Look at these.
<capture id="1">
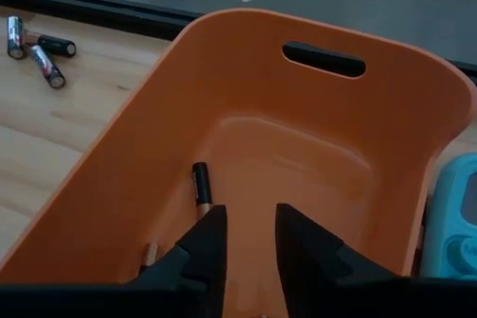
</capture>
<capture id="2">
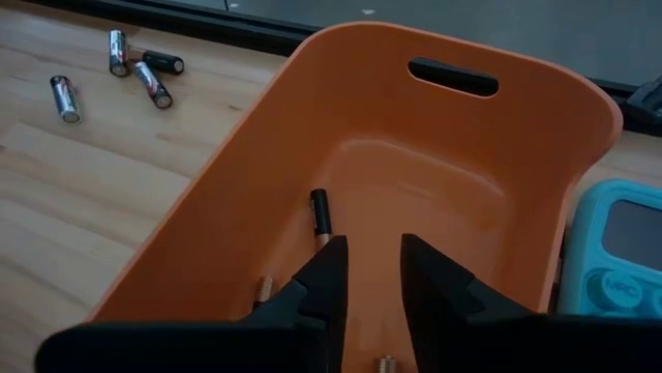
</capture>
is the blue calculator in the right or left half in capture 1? Right.
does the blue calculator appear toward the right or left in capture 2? Right.
